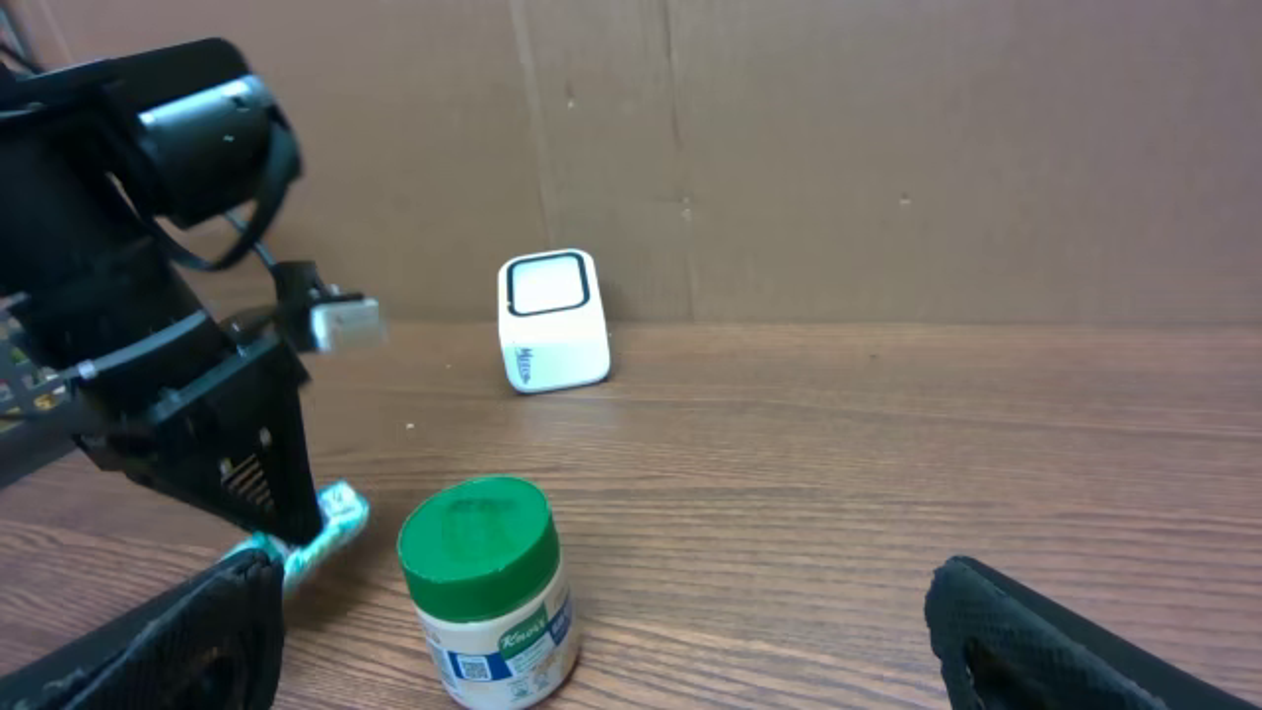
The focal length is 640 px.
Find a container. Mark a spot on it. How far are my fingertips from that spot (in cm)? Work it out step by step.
Where the fingertips would meet: at (623, 586), depth ≈ 9.5 cm
Container: at (480, 543), depth ≈ 26.1 cm
Forward = object depth - fingertip depth = 26.1 - 9.5 = 16.6 cm
Right of the fingertips ≈ -5.9 cm
Down from the fingertips ≈ 4.4 cm
Total distance = √(forward² + right² + down²) = √(16.6² + (-5.9)² + 4.4²) = 18.2 cm
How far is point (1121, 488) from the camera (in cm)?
36.0
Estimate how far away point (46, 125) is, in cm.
24.9
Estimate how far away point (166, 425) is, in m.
0.253
